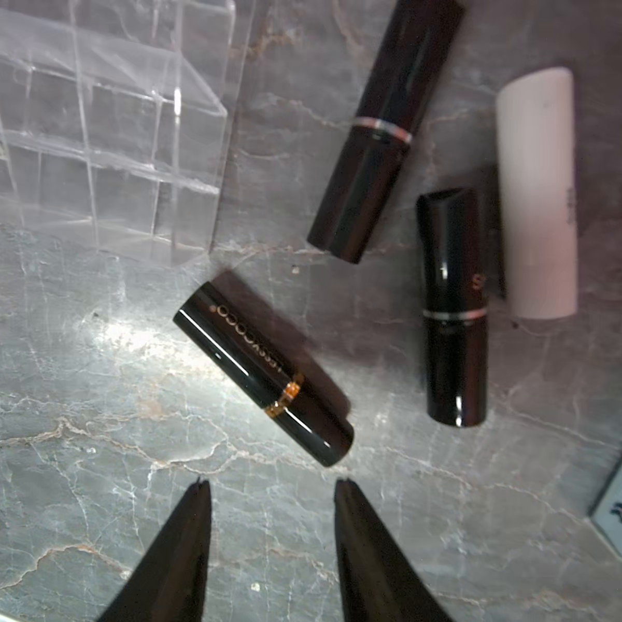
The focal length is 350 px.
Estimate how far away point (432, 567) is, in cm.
15.7
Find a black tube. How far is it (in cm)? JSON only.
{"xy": [424, 22], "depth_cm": 9.9}
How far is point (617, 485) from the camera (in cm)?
13.3
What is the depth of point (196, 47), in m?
0.123
